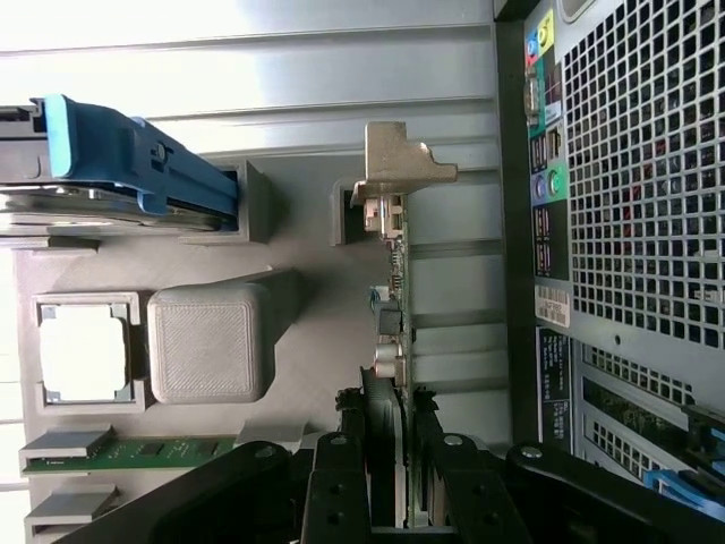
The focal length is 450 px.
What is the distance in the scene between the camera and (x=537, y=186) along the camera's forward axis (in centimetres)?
22.6

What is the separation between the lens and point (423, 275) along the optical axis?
9.97 inches

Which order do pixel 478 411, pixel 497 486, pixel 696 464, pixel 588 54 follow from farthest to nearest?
pixel 478 411 > pixel 588 54 > pixel 696 464 > pixel 497 486

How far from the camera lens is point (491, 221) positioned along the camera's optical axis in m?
0.25

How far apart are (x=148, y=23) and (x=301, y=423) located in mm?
238

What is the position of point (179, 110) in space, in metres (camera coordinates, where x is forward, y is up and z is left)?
(0.247, 0.093, 0.101)

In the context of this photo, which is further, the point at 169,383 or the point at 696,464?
the point at 696,464

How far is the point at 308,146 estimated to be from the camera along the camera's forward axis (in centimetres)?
24.8

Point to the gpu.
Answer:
[391, 295]

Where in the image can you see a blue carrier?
[126, 159]

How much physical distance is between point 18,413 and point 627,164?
33.1 cm

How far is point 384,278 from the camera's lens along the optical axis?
0.25m

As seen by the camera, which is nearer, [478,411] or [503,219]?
[503,219]

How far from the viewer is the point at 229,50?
0.24m

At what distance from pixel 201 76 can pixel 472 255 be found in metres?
0.18

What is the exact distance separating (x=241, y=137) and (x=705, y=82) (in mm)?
206

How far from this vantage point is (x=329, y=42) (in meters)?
0.24

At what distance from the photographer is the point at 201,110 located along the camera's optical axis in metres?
0.25

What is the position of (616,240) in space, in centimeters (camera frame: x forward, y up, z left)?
(16.2, 1.4, -9.4)
